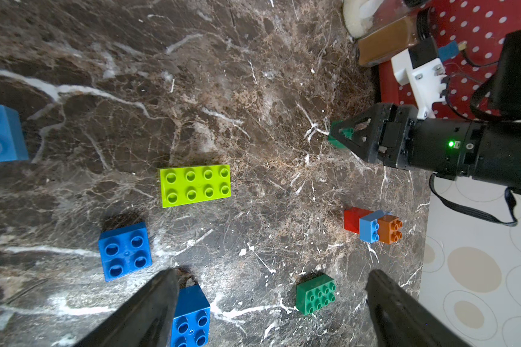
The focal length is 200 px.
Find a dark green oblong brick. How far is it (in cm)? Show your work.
Pixel: (315, 294)
Endpoints: (295, 303), (335, 286)
Size in the image = sqrt((335 - 295)**2 + (303 - 286)**2) = 43 px
Real size ~ 6.7 cm
Depth = focal length * real size / size in the image = 200 * 6.7 / 43 = 31.2 cm
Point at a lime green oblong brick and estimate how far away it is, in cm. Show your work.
Pixel: (195, 185)
Endpoints: (160, 188), (230, 182)
Size in the image = sqrt((230 - 160)**2 + (188 - 182)**2) = 70 px
Real size ~ 6.3 cm
Depth = focal length * real size / size in the image = 200 * 6.3 / 70 = 18.0 cm
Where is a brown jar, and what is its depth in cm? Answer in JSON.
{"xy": [386, 42], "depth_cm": 31.8}
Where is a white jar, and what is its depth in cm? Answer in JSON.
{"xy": [358, 13], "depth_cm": 32.1}
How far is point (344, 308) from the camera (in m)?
0.370
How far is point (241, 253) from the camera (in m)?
0.243
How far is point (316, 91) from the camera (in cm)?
30.6
